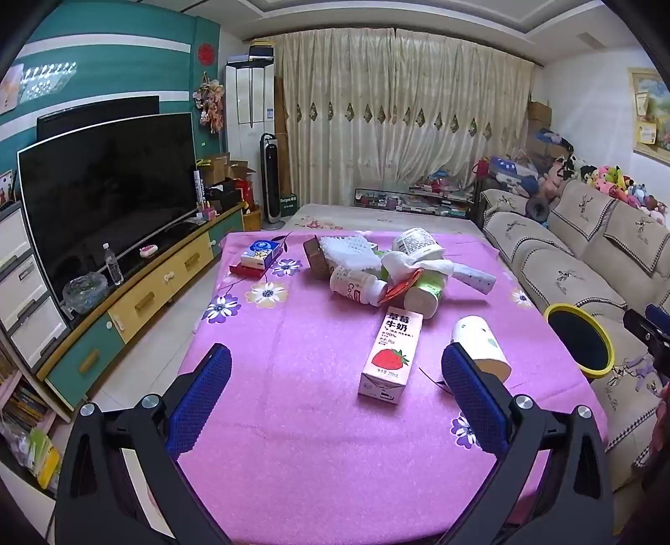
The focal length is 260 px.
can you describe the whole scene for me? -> it's a living room with a cloth-covered table in the middle, holding a pile of small items like cartons, cups and a bottle. a big tv sits on a long cabinet to the left, and a sofa with plush toys along its back is on the right. long curtains hang across the far side, and two gripper fingers reach in from the bottom.
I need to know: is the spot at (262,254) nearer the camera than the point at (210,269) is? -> yes
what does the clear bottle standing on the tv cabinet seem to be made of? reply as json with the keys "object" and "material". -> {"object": "clear bottle", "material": "plastic"}
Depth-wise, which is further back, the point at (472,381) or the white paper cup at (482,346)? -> The more distant is the white paper cup at (482,346).
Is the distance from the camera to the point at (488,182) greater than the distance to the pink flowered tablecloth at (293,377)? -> yes
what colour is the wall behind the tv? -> teal green with white stripes
